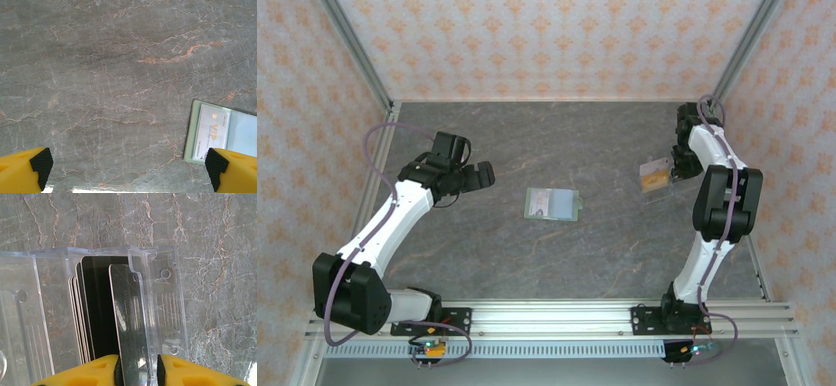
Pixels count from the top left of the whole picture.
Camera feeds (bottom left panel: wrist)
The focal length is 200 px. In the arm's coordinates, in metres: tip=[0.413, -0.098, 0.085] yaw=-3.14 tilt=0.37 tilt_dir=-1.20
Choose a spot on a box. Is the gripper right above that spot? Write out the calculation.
Box: at (163, 294)
Going straight down, the gripper lands at: (140, 361)
Offset right in the picture ≈ 0.009 m
Offset up in the picture ≈ 0.023 m
Picture right, in the arm's axes = (cos(yaw), sin(yaw)) = (cos(-3.14), sin(-3.14)) = (-1.000, -0.002)
Picture up, in the arm's axes = (-sin(yaw), cos(yaw)) = (0.002, -1.000)
Move = offset right × picture right + offset up × picture up = 0.009 × (-1.000, -0.002) + 0.023 × (0.002, -1.000) = (-0.009, -0.023) m
Target = tip + move = (0.413, -0.098) + (-0.009, -0.023) = (0.404, -0.121) m
Distance to move = √((-0.009)² + (-0.023)²) = 0.025 m
Lined up (within 0.02 m)? 0.025 ≥ 0.02, so no
